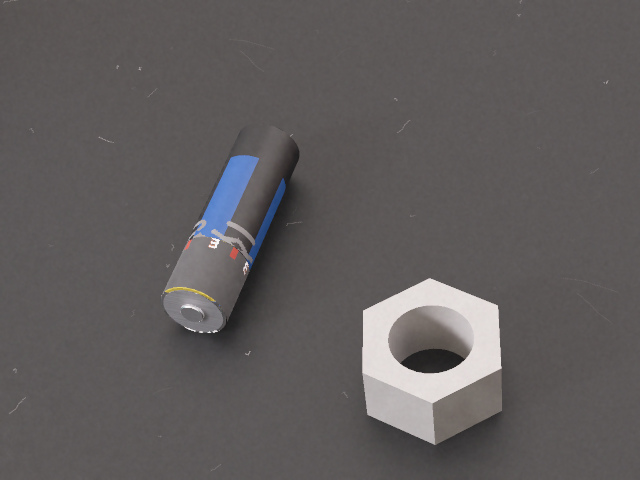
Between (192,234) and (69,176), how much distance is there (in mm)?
66

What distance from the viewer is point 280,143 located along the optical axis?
0.544 m

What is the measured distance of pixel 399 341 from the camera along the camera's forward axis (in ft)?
1.637

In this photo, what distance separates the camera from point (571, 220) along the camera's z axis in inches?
21.12

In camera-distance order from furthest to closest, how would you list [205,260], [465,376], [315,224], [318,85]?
[318,85], [315,224], [205,260], [465,376]

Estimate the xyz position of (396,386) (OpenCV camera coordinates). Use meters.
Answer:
(0.021, 0.040, 0.475)

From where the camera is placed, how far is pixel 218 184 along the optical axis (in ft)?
1.754

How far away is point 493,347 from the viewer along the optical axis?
48.1 cm

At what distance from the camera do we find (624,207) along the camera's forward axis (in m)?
0.538

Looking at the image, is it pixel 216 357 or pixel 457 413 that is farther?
pixel 216 357

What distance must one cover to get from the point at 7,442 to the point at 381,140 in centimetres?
15.8

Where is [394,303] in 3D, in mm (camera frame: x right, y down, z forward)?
(21, 18, 495)

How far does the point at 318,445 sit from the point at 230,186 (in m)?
0.089

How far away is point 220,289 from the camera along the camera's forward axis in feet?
1.667

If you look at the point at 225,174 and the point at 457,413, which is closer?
the point at 457,413

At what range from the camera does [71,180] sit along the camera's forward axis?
22.35 inches
